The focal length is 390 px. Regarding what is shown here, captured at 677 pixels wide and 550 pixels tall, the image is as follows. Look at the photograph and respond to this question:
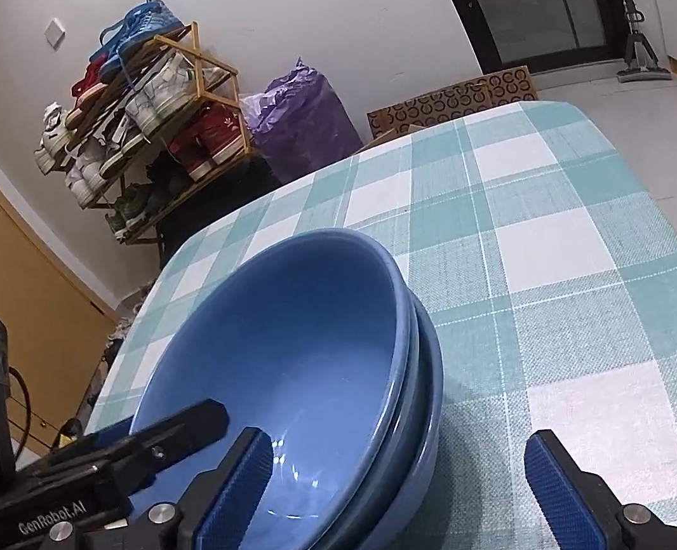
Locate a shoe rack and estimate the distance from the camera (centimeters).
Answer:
(196,54), 91.0 centimeters

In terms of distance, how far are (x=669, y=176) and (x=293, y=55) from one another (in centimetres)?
111.6

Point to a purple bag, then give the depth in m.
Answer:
[310, 117], 0.901 m

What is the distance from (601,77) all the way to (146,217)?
1930mm

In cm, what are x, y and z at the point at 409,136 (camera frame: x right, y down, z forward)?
(9.1, -19.1, 50.3)

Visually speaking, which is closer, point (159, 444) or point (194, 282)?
point (159, 444)

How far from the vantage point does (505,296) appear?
0.786ft

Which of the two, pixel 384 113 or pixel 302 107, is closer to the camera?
pixel 302 107

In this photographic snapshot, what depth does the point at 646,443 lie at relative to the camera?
5.06 inches

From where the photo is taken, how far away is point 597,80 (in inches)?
52.01

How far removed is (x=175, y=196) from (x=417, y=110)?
76.0 cm

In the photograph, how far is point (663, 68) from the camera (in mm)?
1103

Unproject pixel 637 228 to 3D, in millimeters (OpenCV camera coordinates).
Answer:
(207, -42, 216)

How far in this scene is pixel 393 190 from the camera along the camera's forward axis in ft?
1.363

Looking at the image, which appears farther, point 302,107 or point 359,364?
point 302,107

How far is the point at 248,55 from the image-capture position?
1.031 metres

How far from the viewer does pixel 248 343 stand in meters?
0.221

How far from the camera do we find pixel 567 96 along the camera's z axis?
131.7 centimetres

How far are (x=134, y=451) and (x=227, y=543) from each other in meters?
0.069
